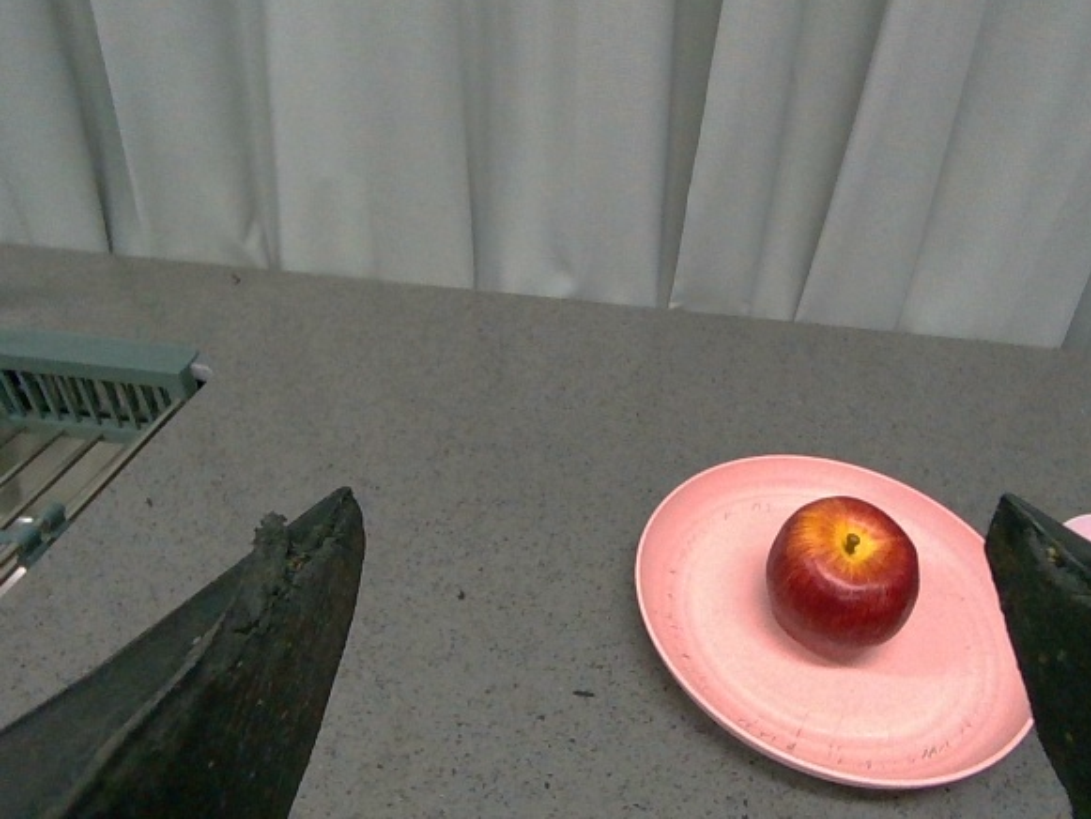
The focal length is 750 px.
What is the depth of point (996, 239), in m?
0.684
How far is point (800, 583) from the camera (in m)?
0.385
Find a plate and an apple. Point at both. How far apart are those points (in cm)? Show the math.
Plate: at (928, 707), depth ≈ 39.2 cm
Apple: at (840, 556), depth ≈ 38.5 cm
Difference in the image plane ≈ 9.5 cm
Depth difference = 39.2 - 38.5 = 0.7 cm
Straight-line distance = √(difference in the image plane² + depth difference²) = √(9.5² + 0.7²) = 9.5 cm
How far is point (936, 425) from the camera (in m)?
0.617
